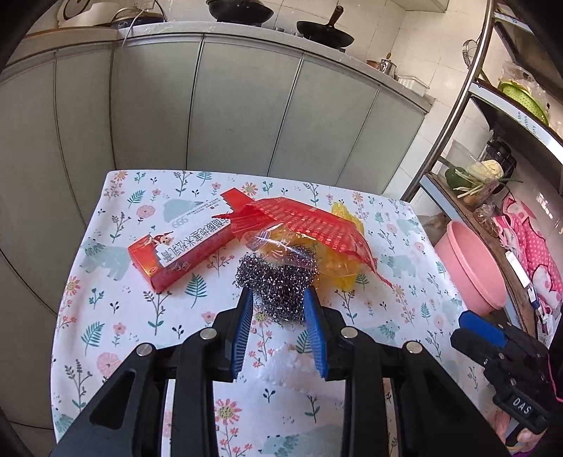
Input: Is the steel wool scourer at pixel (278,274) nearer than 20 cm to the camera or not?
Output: Yep.
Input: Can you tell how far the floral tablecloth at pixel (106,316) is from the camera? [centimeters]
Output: 12.5 cm.
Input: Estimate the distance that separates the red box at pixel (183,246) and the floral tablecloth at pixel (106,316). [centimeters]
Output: 9.4 cm.
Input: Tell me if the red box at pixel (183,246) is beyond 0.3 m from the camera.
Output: Nope.
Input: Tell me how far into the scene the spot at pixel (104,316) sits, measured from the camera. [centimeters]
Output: 12.5 cm.
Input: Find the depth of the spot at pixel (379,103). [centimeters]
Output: 81.8 cm.
